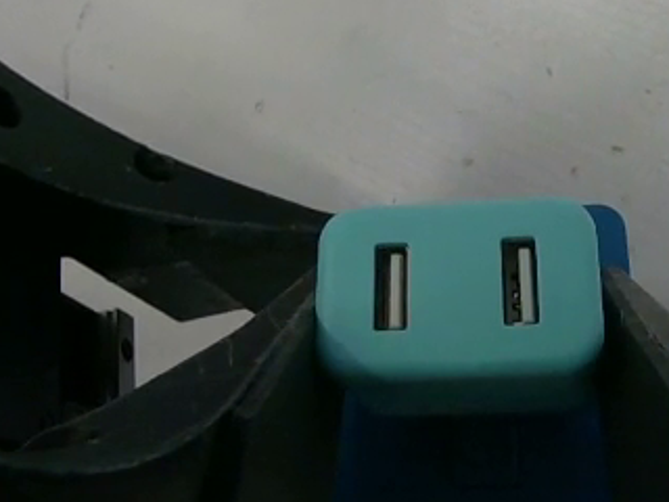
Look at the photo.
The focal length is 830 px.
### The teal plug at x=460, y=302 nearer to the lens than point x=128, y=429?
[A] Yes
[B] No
B

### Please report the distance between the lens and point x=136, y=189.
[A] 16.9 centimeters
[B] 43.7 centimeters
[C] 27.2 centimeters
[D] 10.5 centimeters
A

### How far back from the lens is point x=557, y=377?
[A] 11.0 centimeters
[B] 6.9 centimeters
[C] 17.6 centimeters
A

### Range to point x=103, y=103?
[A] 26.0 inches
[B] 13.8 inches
B

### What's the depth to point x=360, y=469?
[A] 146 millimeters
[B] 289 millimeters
A

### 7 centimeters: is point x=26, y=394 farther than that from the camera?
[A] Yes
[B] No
A

